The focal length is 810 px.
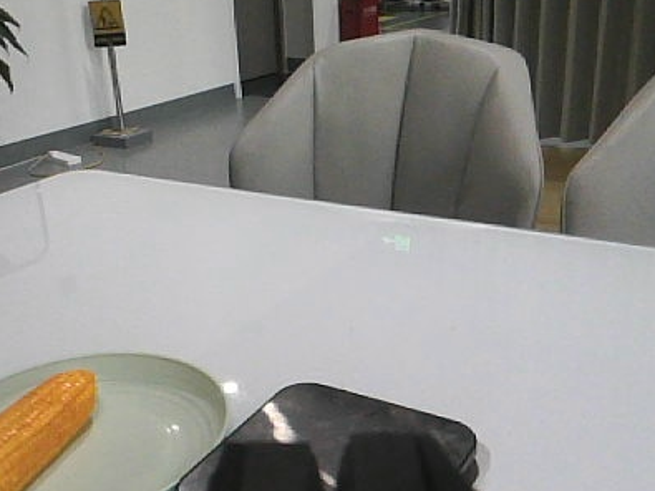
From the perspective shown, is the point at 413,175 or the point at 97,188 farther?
the point at 413,175

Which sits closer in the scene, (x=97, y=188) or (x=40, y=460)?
(x=40, y=460)

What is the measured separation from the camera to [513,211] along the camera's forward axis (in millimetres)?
1115

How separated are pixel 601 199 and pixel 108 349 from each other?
0.691m

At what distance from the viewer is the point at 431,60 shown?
126.1 cm

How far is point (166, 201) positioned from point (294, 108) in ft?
1.055

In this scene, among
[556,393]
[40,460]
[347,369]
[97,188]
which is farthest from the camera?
[97,188]

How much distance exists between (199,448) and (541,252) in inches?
18.25

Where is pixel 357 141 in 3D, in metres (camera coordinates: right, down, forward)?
(0.047, -0.164, 1.305)

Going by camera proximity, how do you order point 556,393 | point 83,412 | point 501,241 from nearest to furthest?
point 83,412 → point 556,393 → point 501,241

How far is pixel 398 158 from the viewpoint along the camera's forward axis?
1.299m

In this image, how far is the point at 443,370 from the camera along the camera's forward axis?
63.3cm

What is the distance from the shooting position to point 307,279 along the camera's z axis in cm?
80.9

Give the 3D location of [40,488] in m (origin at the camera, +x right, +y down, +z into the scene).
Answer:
(-0.177, 0.150, 0.497)

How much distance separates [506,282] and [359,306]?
0.487 ft

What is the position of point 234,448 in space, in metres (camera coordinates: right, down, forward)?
(-0.012, 0.026, 0.105)

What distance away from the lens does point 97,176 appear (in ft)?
3.884

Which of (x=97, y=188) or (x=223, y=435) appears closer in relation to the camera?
(x=223, y=435)

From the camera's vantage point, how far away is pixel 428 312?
2.390 ft

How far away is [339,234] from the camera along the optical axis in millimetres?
922

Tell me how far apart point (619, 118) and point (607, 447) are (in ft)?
2.246

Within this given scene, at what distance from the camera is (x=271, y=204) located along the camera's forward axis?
103.2cm

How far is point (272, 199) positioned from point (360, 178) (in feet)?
0.950
